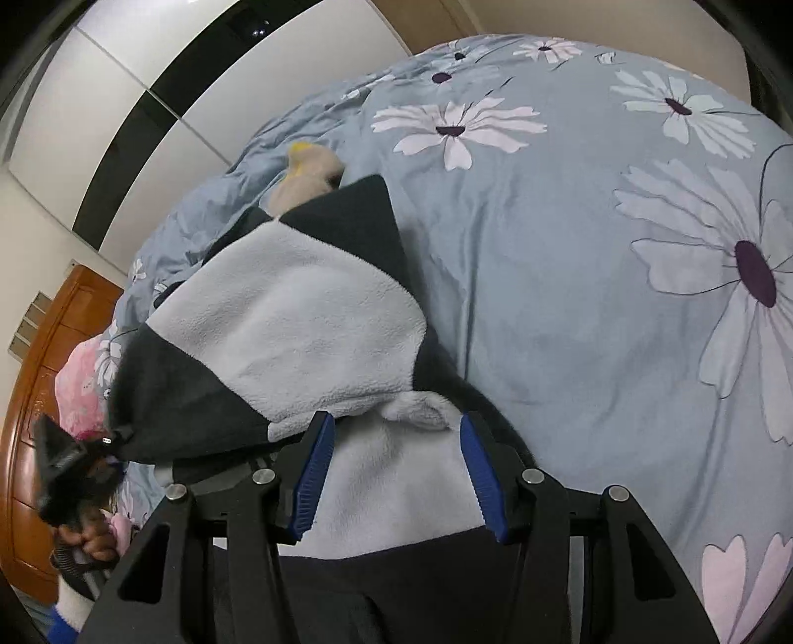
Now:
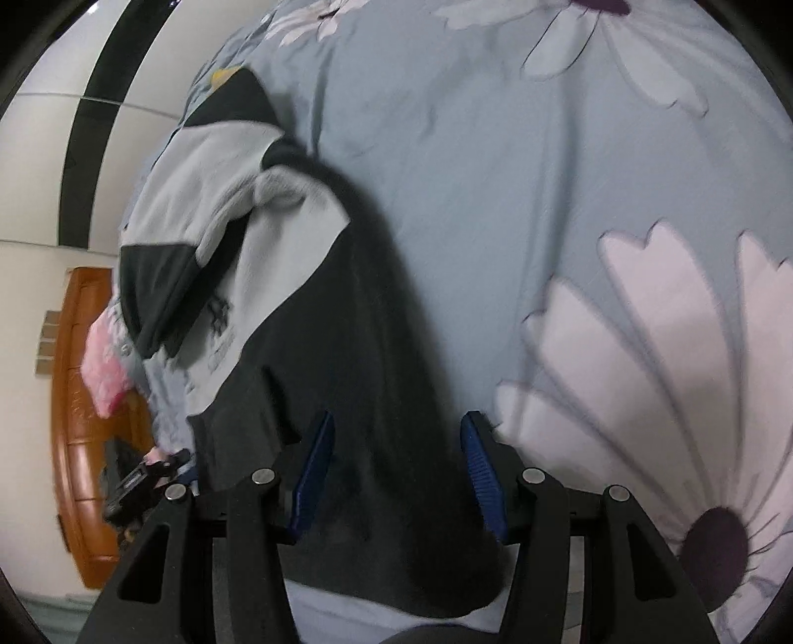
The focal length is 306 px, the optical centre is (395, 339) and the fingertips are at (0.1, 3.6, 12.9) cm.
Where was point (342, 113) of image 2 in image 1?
[507, 331]
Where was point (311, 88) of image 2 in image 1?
[456, 256]
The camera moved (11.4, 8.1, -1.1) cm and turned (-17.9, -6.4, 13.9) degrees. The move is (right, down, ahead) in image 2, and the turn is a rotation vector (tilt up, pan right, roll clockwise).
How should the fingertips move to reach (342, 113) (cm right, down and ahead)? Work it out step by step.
Same point in image 1: (507, 331)
Lens distortion: too large to triangulate
Depth by eye ≈ 16.8 cm
Right of the camera ≈ -3.7 cm
Down from the camera ≈ -15.8 cm
Offset = (right, down, depth) − fingertips = (-3.7, -15.8, 16.8) − (0.1, 3.6, 12.9) = (-3.8, -19.4, 3.9) cm
Between the fingers? no
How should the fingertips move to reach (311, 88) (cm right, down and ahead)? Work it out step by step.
Same point in image 1: (456, 256)
Lens distortion: too large to triangulate
Depth by eye ≈ 18.6 cm
Right of the camera ≈ -7.1 cm
Down from the camera ≈ -21.4 cm
Offset = (right, down, depth) − fingertips = (-7.1, -21.4, 18.6) − (0.1, 3.6, 12.9) = (-7.2, -25.0, 5.7) cm
Between the fingers? no
